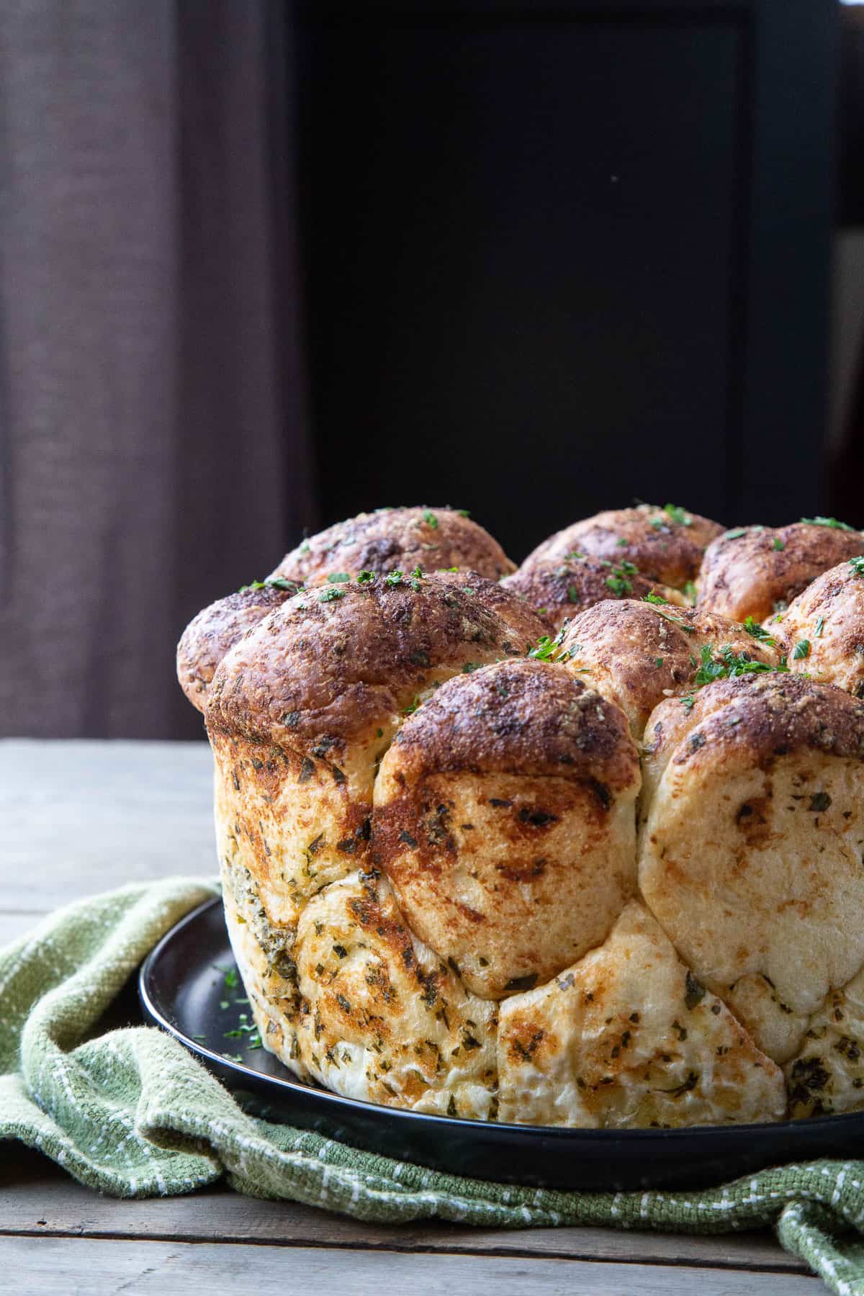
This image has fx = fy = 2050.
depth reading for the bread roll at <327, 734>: 508 millimeters
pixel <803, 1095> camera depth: 492 millimeters
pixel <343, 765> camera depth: 509 millimeters
